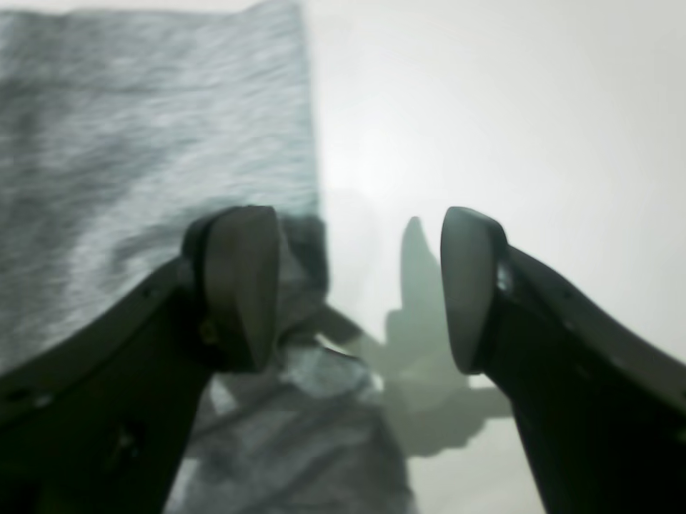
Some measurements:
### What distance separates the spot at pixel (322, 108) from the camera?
approx. 0.128 m

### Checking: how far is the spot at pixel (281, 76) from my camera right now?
approx. 0.127 m

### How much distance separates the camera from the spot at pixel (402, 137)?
approx. 0.131 m

